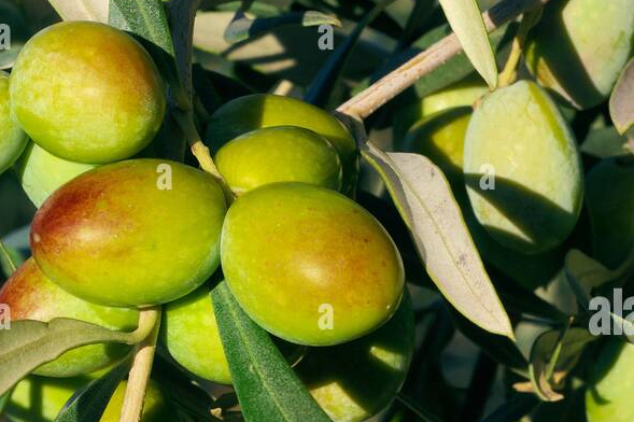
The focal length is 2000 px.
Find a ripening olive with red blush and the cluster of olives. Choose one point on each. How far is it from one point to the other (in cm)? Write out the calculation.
Ripening olive with red blush: at (130, 231), depth: about 22.4 cm
Cluster of olives: at (172, 263), depth: about 22.9 cm
Offset across the image: about 0.6 cm
Depth offset = 22.9 - 22.4 = 0.5 cm
Distance = sqrt(offset across the image^2 + depth offset^2) = sqrt(0.6^2 + 0.5^2) = 0.8 cm
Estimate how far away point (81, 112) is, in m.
0.227
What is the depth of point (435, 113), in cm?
28.1
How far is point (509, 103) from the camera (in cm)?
25.4
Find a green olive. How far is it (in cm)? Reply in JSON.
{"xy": [310, 265], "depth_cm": 22.1}
